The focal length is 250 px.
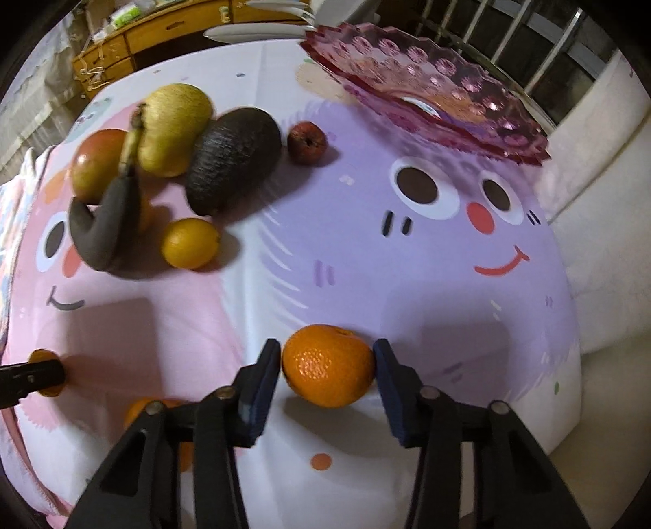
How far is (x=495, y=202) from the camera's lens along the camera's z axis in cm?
19.9

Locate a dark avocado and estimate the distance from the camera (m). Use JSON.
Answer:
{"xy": [234, 161], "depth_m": 0.126}

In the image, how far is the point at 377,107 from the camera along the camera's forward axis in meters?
0.151

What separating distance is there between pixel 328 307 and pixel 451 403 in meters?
0.093

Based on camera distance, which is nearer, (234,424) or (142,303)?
(234,424)

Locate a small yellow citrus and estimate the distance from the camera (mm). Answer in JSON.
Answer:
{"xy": [191, 243], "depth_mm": 124}

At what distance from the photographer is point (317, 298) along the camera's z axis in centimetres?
14.9

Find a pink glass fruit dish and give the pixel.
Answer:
(431,85)

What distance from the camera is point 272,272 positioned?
0.151 metres

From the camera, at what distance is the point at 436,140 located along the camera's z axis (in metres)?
0.157

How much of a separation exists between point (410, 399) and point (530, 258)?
215 mm

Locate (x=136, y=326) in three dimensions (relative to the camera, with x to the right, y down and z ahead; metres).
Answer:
(-0.127, 0.031, 0.128)

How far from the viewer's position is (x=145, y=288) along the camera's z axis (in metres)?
0.137

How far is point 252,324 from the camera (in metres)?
0.140

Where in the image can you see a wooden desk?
(134,36)

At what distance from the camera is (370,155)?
19.2 cm

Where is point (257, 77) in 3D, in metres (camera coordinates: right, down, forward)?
(-0.084, -0.246, 0.220)

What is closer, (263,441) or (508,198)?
(263,441)

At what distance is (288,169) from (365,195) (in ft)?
0.204

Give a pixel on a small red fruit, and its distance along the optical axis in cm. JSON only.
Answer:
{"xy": [307, 142], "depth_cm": 16.3}

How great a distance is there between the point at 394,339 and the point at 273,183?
136 mm

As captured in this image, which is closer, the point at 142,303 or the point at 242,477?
the point at 242,477
